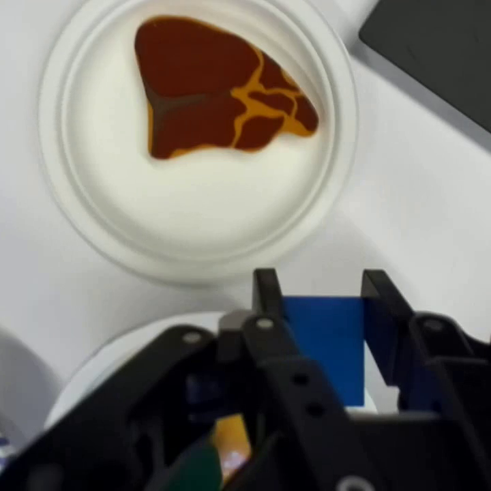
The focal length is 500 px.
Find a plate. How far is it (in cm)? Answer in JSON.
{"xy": [196, 211], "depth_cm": 26.3}
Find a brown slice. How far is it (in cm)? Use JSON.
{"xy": [200, 76], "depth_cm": 24.6}
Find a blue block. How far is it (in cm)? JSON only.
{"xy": [329, 351], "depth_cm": 16.9}
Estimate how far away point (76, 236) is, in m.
0.26
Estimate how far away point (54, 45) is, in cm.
24.0
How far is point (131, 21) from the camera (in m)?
0.24
